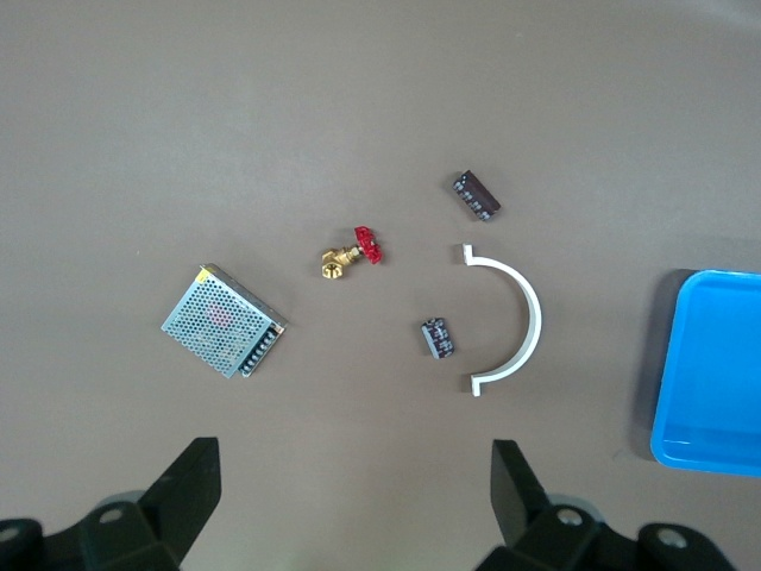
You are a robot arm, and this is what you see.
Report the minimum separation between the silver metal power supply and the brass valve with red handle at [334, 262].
Approx. 7.7 cm.
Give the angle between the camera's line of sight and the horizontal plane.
Approx. 83°.
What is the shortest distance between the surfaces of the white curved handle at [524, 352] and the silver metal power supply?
Approx. 23.5 cm.
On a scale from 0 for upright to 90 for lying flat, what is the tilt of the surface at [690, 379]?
Approx. 89°.
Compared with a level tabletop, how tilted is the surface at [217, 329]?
Approx. 6°.
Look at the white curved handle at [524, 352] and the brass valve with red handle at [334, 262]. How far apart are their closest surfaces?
Approx. 10.2 cm.
